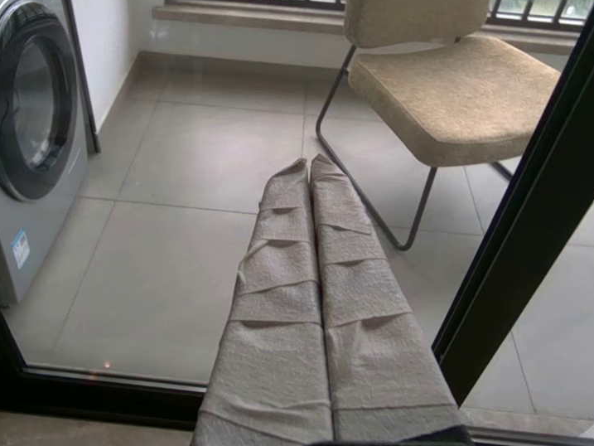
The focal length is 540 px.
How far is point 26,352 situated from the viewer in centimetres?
127.8

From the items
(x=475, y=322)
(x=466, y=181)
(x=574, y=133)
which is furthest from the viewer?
(x=466, y=181)

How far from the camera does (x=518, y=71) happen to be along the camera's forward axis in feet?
5.437

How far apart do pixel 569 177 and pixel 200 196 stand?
1236 millimetres

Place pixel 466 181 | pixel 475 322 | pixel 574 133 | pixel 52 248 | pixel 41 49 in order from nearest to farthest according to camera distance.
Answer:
1. pixel 574 133
2. pixel 475 322
3. pixel 41 49
4. pixel 52 248
5. pixel 466 181

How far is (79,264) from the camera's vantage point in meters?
1.478

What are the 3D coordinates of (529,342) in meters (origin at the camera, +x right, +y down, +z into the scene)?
(0.595, 0.310, 1.410)

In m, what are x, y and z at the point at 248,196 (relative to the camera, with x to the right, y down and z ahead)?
(-0.165, -0.084, 1.714)

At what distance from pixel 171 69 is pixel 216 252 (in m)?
0.972

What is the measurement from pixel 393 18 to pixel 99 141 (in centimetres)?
107.3

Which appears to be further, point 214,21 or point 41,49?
point 214,21

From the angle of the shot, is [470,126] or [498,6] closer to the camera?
[470,126]

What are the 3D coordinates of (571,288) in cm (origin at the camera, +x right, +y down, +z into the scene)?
(77.0, 18.5, 154.7)

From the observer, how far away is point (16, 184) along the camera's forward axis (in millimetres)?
1170

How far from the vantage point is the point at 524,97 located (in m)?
1.547

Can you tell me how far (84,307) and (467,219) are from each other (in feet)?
3.862

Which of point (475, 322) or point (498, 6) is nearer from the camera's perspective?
point (475, 322)

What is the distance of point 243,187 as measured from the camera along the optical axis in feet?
5.712

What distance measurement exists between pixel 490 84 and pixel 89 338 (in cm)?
133.9

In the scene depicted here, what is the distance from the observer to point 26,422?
3.681ft

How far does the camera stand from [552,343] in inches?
55.58

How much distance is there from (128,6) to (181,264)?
1.108m

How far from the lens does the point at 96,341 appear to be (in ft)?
4.334
